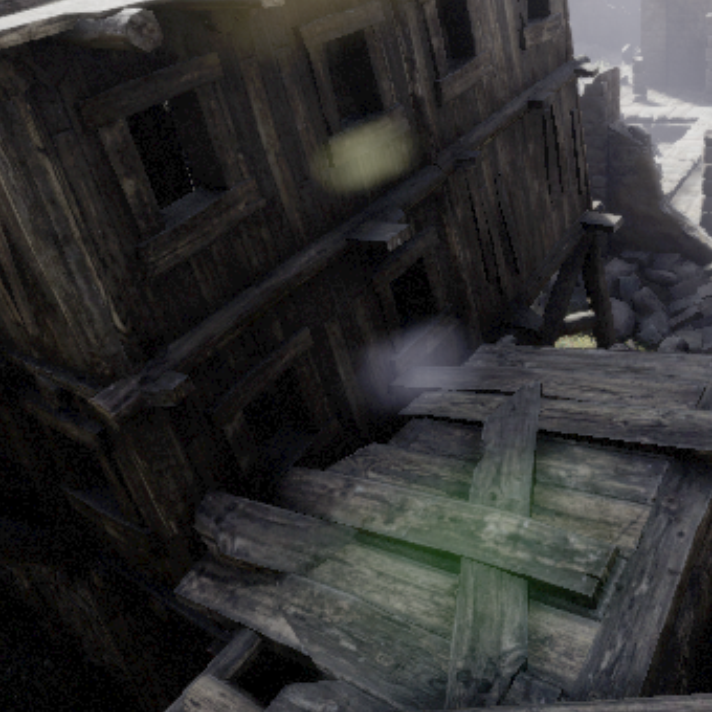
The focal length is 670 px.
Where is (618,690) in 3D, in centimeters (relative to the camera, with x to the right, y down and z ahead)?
(145, 178, 394)

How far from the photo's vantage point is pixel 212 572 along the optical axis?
5.95 meters

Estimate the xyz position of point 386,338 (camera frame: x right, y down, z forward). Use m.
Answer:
(0.37, -0.24, 7.92)

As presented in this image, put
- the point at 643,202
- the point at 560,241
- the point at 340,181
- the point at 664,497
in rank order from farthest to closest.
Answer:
the point at 643,202 → the point at 560,241 → the point at 340,181 → the point at 664,497

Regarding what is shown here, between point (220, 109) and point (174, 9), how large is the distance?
97cm

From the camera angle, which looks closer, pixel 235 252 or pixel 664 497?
pixel 664 497

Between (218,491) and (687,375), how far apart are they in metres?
4.32

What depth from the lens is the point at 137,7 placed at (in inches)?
148

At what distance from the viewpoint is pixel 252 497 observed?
21.7 ft

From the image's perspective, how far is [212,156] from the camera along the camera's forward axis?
5.65 meters

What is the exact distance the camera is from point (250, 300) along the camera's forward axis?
607 cm

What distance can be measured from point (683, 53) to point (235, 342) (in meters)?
34.4

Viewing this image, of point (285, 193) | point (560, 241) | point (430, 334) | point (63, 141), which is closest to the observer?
point (63, 141)

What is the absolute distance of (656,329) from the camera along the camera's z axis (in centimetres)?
1556

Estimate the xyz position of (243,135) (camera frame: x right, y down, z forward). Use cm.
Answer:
(-101, -200, 585)

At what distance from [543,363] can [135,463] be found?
4051 millimetres

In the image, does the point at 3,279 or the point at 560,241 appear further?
the point at 560,241

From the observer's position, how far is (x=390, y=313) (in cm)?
784

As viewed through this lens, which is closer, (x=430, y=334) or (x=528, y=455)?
(x=528, y=455)

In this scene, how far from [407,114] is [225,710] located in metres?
5.96

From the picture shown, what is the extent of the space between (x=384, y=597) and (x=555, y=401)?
2.40 metres

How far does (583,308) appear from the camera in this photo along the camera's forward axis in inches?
684

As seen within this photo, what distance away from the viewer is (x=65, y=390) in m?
5.97
